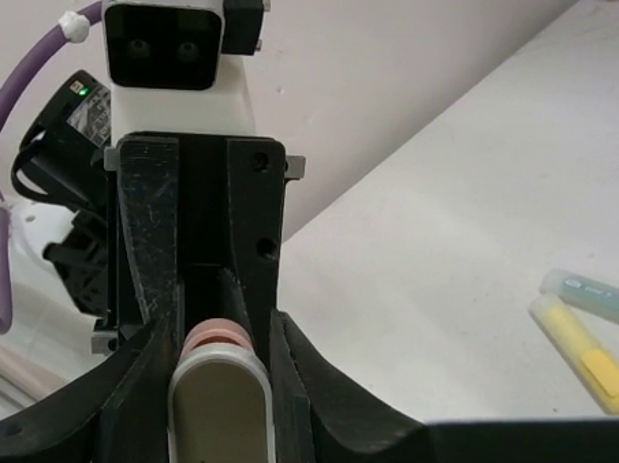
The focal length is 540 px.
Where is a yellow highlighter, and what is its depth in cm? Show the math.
Position in the image: (615, 389)
Edge pixels: (571, 365), (599, 343)
Size in the image = sqrt((599 - 571)**2 + (365 - 343)**2) = 36 px
Physical size ~ 2.5 cm
Distance from the camera = focal length * physical size / size in the image = 540 * 2.5 / 36 = 37.5 cm
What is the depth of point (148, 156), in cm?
19.4
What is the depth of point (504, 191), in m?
0.590
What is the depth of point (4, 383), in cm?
76.9
